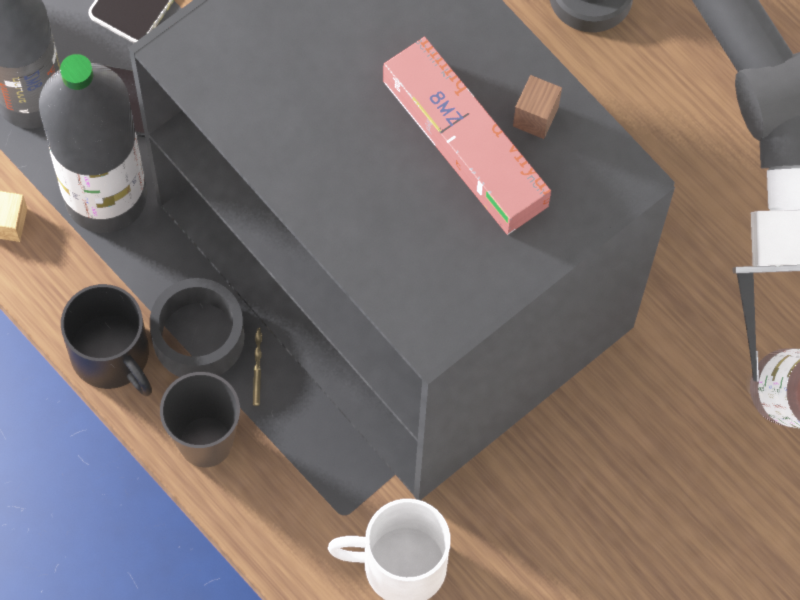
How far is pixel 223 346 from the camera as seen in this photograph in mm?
2659

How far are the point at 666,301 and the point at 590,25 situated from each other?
0.32 metres

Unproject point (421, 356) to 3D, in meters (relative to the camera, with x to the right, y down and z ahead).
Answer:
(0.019, 0.050, 2.310)

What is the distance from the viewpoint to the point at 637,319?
2.73 m

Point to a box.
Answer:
(466, 135)

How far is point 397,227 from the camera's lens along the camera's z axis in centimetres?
235.3

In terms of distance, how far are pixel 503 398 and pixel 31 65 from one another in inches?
23.32

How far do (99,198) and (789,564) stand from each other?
0.79 metres

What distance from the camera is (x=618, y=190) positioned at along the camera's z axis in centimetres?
236.9

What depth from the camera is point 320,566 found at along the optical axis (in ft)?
8.63

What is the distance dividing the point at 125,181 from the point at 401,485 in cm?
41.8

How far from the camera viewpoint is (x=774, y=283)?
2744 millimetres

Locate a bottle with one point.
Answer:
(93,145)

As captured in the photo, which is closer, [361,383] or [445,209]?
[445,209]

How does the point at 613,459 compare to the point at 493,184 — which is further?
the point at 613,459

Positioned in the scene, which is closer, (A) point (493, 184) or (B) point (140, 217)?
(A) point (493, 184)

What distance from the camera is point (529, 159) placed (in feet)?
7.80

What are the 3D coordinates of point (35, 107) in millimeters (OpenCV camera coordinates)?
(-384, -203, 2746)

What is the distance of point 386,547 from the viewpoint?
8.641 ft
